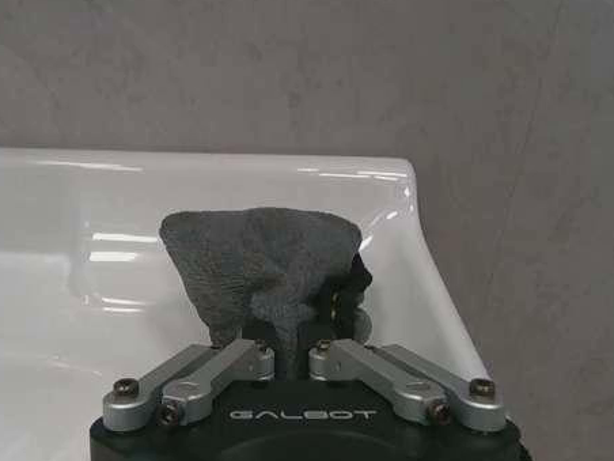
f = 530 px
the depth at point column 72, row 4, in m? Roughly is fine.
0.29
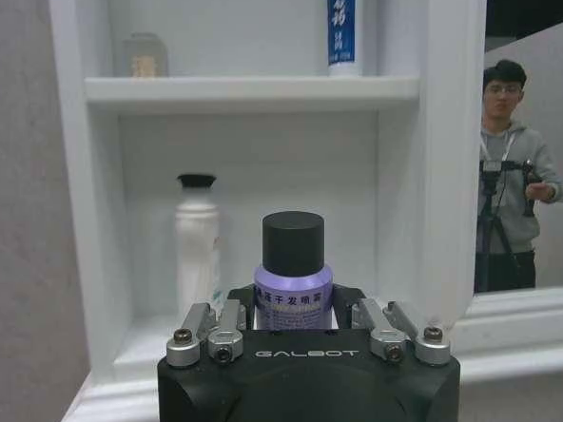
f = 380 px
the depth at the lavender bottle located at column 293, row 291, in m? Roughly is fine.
0.19
